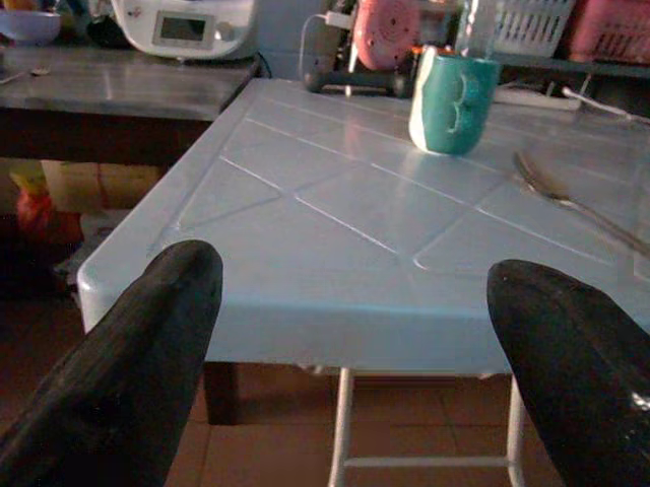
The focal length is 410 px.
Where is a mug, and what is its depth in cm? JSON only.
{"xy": [454, 85], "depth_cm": 37.6}
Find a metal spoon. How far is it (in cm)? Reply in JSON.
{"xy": [540, 183], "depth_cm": 34.1}
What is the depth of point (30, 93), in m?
0.534
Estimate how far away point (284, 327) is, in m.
0.188
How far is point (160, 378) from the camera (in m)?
0.068
